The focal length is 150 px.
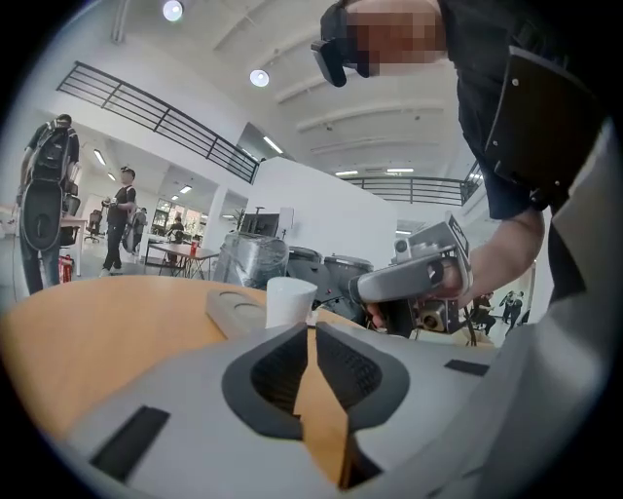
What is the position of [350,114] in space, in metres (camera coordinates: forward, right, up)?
(5.194, 1.814, 5.972)

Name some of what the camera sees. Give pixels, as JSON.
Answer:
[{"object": "thin slit", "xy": [312, 331]}]

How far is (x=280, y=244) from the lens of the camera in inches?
74.15

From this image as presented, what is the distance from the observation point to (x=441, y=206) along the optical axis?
3.76 m

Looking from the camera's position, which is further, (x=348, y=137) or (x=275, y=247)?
(x=348, y=137)

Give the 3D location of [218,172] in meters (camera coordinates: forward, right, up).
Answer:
(4.320, -3.223, 2.561)

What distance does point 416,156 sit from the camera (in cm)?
624.7

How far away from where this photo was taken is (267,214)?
13.285 feet

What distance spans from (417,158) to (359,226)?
23.694ft

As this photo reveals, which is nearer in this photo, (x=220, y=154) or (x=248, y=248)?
(x=248, y=248)

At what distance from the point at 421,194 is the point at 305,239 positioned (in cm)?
463.2

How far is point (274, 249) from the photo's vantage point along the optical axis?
179.7cm

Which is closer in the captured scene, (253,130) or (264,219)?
(264,219)

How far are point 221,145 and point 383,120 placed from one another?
696.8cm

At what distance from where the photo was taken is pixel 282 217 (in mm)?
3552

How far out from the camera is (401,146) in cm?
607.2

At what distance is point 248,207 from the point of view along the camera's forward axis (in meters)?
5.33

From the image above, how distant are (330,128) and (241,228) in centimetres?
613.9
